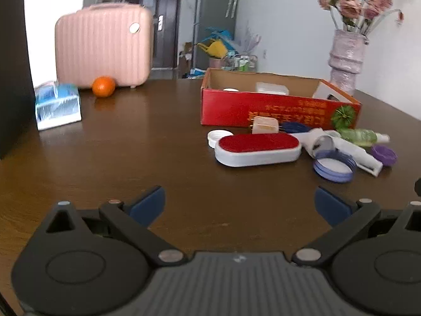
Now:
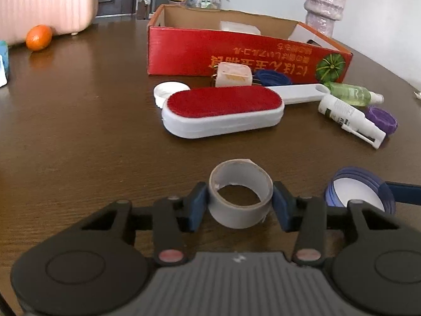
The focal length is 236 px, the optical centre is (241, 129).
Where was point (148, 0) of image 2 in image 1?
[189, 56]
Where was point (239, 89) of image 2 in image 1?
[269, 135]
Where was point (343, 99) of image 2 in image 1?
[351, 141]
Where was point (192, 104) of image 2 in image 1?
[236, 144]
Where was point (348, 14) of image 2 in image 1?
[369, 66]
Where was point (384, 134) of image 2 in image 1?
[381, 164]
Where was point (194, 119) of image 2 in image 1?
[238, 153]
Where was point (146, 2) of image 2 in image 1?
[187, 58]
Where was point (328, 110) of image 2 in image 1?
[336, 149]
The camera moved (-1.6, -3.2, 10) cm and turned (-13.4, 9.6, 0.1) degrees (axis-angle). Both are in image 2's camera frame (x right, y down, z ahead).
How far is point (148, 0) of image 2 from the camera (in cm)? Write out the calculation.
In image 1: (189, 56)
Lens distortion: too large to triangulate
Depth by eye ≈ 298.5 cm
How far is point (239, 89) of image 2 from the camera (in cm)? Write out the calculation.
In image 1: (269, 135)
Lens distortion: small
Corrected for the turn = (269, 135) rotated by (13.4, -9.6, -0.1) degrees = (229, 79)
Parallax in x = 229 − 239 = -10 px
Pixels from centre = 229 − 241 = -12 px
Depth = (focal length × move right − pixels from centre × move ahead) / parallax = (236 × (-1.6) − (-12) × 10) / (-10) = (-377.6 − (-120)) / (-10) = -257.6 / (-10) = 25.8 cm
